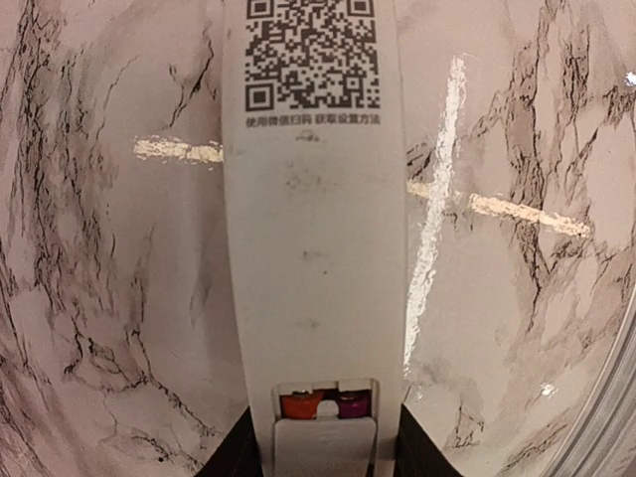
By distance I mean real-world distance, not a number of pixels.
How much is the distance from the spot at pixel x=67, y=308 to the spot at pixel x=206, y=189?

7.5 cm

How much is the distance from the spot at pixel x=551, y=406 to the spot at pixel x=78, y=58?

24.4 cm

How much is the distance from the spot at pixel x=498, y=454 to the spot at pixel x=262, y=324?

14.9 cm

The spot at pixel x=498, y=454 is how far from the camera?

12.9 cm

